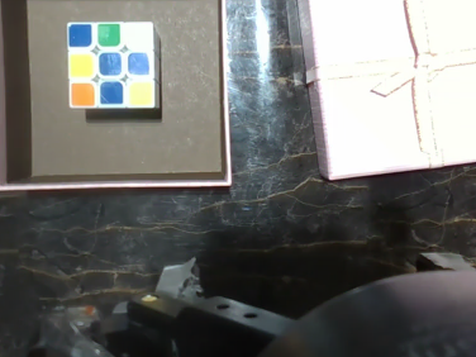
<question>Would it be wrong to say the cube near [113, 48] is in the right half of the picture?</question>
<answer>Yes</answer>
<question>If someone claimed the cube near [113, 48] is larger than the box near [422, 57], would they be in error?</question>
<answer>Yes</answer>
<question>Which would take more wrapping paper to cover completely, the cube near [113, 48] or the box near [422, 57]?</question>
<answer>The box</answer>
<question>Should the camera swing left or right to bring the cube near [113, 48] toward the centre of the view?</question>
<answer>Left</answer>
